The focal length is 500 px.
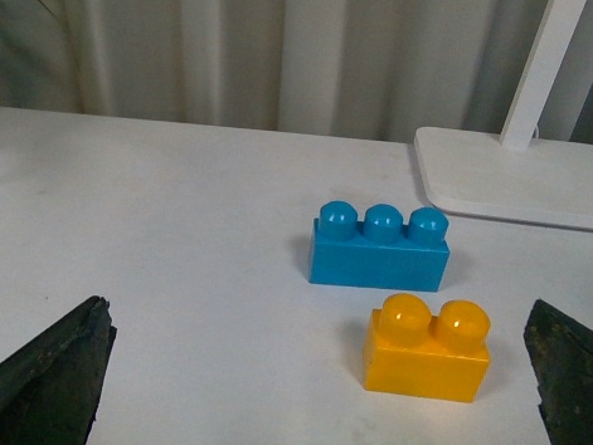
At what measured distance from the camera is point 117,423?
0.265 metres

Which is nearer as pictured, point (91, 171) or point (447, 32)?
point (91, 171)

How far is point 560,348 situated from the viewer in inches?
3.59

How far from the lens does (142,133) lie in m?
0.557

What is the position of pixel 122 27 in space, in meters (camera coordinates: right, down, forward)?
(-0.207, -0.234, 0.586)

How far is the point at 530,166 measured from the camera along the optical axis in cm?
52.4

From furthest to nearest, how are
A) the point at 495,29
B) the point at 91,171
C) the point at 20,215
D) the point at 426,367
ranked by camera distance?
the point at 495,29 > the point at 91,171 > the point at 20,215 > the point at 426,367

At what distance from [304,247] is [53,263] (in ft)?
0.634

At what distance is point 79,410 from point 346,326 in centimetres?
26.8

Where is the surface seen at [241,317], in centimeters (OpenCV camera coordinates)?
(-3.8, 6.4, 33.9)

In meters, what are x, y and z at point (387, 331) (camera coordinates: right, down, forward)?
(0.049, 0.059, 0.278)

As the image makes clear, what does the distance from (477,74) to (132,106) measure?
0.430 metres

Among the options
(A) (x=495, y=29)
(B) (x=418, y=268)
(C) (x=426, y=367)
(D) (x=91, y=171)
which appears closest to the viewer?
(C) (x=426, y=367)

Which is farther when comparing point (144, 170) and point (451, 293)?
point (144, 170)

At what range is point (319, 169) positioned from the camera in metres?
0.521

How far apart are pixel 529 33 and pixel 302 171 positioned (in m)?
0.321

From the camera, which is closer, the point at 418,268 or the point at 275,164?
the point at 418,268

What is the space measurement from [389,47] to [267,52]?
151 millimetres

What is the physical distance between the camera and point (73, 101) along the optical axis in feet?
2.228

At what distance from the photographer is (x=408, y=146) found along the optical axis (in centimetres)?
58.3

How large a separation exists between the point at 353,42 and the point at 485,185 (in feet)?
0.778

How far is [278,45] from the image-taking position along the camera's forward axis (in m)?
0.629

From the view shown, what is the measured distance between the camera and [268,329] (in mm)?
331
